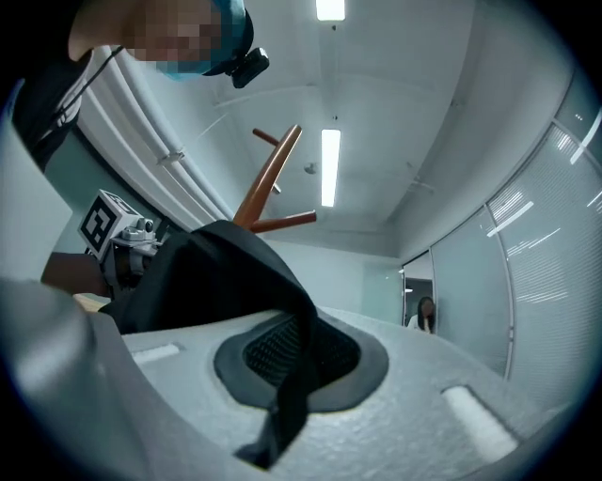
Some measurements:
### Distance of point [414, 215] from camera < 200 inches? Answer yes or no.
Yes

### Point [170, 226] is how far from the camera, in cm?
147.4 centimeters

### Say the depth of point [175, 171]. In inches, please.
37.0 inches

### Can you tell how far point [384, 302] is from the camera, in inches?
92.8 inches

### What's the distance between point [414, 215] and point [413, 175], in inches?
30.5 inches

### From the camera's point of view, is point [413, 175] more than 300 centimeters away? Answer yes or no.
No

